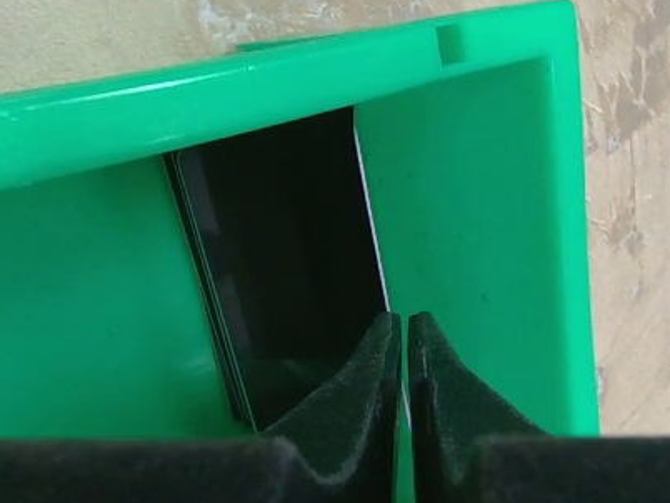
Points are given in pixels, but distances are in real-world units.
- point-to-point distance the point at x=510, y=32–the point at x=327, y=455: 8.5 centimeters
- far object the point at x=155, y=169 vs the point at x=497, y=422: The point at x=155, y=169
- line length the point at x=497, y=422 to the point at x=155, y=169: 11.5 centimeters
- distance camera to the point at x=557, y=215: 13.7 centimeters
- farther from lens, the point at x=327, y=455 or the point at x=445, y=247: The point at x=445, y=247
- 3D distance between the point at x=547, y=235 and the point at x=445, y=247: 3.3 centimeters
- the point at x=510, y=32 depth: 11.9 centimeters
